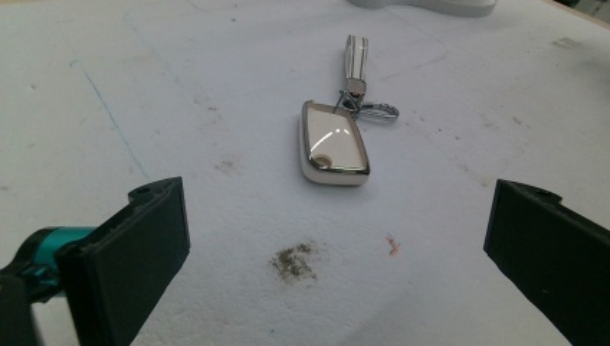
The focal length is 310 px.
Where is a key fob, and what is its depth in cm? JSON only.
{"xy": [333, 152], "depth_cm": 19.2}
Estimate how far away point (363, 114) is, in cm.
24.3
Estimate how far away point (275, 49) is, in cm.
29.0
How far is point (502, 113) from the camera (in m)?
0.276
